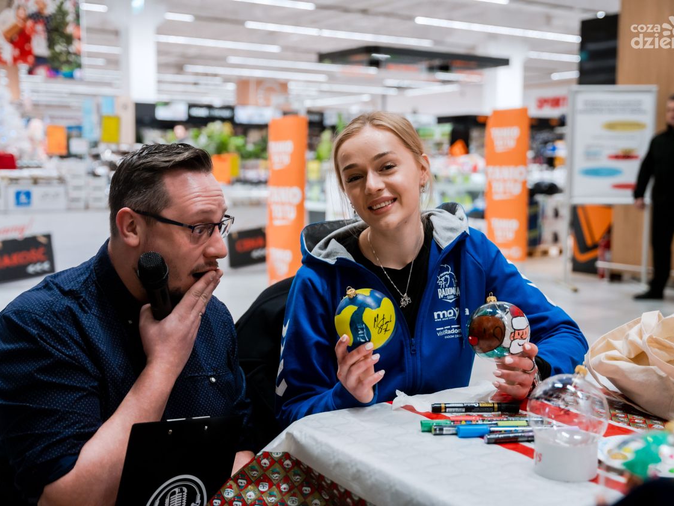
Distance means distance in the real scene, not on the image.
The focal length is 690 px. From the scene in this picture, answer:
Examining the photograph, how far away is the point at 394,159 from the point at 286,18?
13193 millimetres

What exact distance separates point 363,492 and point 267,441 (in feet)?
2.33

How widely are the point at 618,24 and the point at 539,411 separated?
26.5 feet

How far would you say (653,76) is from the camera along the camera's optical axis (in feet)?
24.2

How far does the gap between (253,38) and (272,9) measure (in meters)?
3.36

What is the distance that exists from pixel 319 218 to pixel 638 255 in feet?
13.6

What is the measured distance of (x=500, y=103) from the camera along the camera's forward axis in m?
17.8

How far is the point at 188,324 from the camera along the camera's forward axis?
1.44 metres

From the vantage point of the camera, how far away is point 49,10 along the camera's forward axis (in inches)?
242

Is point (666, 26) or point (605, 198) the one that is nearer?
point (666, 26)

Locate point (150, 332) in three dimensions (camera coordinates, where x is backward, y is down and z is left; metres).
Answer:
(-1.41, 0.16, 0.38)

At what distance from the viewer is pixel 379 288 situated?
5.92 feet

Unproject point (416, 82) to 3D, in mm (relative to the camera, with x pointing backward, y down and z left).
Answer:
(-25094, -6185, -2867)

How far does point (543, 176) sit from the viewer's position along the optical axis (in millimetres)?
13135

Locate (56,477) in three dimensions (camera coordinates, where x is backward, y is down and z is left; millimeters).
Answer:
(-1238, 403, 504)

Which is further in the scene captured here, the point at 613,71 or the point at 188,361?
the point at 613,71

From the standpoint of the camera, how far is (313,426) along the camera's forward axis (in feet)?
4.60

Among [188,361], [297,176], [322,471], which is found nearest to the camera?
[322,471]

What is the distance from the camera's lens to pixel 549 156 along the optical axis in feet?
59.0

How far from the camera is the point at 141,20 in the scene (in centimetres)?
1281

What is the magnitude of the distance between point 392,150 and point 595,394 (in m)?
0.89

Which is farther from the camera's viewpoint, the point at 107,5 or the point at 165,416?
the point at 107,5

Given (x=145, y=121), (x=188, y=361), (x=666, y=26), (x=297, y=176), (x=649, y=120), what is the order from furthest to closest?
(x=145, y=121) > (x=649, y=120) > (x=297, y=176) > (x=666, y=26) > (x=188, y=361)
